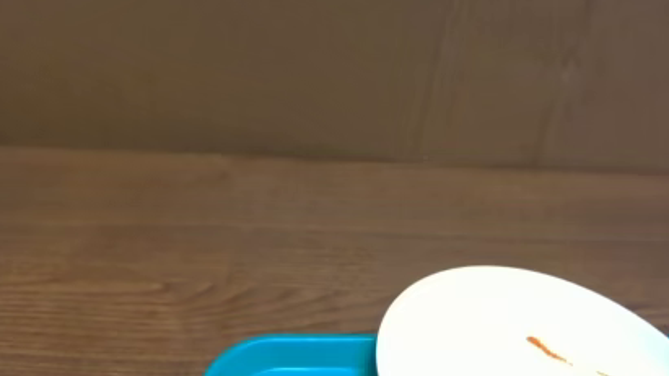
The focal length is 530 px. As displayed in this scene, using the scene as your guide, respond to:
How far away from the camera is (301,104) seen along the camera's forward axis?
59.5cm

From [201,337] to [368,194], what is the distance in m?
0.262

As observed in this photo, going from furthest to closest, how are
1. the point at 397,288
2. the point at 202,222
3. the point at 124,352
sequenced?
the point at 202,222 → the point at 397,288 → the point at 124,352

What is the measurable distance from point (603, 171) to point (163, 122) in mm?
519

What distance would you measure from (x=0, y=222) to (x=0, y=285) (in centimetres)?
10.0

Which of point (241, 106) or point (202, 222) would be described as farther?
point (241, 106)

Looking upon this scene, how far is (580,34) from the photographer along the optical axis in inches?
23.06

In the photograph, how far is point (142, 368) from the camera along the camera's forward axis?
306mm

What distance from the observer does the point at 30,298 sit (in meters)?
0.350

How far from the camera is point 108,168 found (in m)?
0.548

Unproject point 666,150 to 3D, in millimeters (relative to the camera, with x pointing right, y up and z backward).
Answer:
(383, 42, -663)

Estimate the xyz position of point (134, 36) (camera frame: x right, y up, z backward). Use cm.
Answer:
(-21.2, 16.0, -54.9)

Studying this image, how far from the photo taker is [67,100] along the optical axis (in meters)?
0.580

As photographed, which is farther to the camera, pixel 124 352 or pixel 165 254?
pixel 165 254

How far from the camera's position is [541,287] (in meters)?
0.358

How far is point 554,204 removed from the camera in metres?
0.570

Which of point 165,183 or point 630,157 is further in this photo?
point 630,157

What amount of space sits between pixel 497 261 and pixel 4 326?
0.382m

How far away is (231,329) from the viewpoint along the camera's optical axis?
34.7cm

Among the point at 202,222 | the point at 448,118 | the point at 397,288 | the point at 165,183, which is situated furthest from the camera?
the point at 448,118

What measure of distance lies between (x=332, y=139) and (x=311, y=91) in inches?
2.40

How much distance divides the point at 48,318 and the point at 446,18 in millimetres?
461

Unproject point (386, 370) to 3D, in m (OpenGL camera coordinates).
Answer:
(0.028, -0.099, -0.285)
